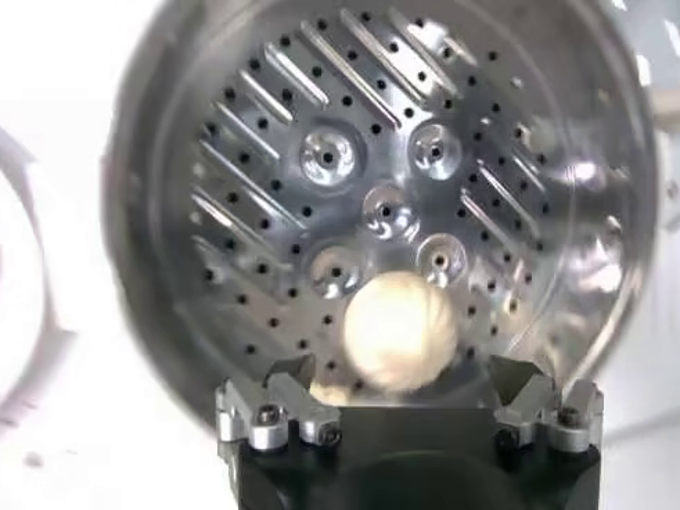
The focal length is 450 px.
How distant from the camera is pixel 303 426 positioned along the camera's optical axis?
0.15 meters

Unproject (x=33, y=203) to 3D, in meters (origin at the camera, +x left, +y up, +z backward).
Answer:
(0.268, 0.046, -0.423)

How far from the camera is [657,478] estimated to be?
1.375ft

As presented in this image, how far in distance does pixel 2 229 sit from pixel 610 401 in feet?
2.25

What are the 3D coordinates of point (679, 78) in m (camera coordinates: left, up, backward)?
(-0.429, 0.223, -0.532)

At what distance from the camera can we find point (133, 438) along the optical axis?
1.515 ft

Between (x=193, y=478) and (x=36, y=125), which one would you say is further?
(x=193, y=478)

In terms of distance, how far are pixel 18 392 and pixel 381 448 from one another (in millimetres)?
427

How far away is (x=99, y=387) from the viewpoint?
448 mm

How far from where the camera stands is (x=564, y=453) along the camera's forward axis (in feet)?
0.45

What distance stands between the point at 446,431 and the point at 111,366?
39.3 cm

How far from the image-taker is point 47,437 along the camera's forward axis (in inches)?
17.44

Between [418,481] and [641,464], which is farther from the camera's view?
[641,464]

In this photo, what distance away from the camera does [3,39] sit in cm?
40.7

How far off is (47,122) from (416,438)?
1.404 ft

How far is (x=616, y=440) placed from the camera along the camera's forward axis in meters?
0.49
